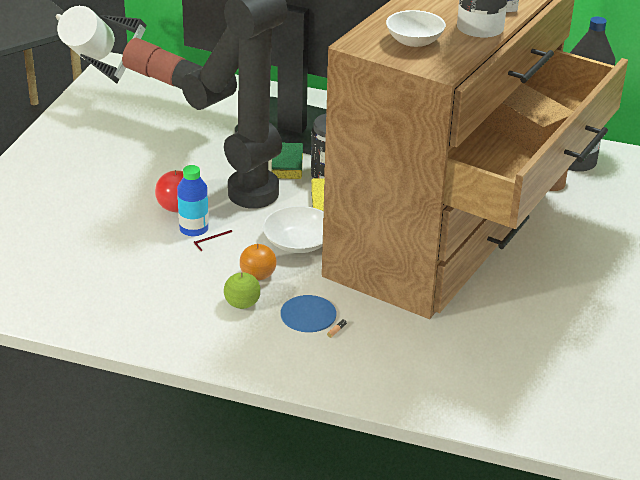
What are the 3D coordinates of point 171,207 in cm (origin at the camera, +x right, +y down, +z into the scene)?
(-27.6, -6.0, 234.7)

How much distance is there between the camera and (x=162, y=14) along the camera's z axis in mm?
2961

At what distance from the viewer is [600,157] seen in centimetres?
257.0

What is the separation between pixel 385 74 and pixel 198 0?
0.747m

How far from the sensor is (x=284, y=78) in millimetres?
2541

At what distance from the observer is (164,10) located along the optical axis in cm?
295.3

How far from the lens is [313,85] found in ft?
9.662

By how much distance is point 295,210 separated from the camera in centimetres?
234.5

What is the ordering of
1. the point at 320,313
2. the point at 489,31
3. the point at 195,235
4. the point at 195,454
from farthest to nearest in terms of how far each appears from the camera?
the point at 195,454
the point at 195,235
the point at 320,313
the point at 489,31

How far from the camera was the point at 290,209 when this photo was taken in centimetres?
234.3

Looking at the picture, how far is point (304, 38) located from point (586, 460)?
1.027 m

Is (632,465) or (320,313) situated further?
(320,313)

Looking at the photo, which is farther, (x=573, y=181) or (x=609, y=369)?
(x=573, y=181)

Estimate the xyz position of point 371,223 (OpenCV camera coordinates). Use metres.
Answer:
(0.086, -0.027, 2.104)

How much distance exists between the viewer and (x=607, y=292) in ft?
7.265

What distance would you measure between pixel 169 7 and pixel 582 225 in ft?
3.739

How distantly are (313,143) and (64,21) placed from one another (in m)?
0.581
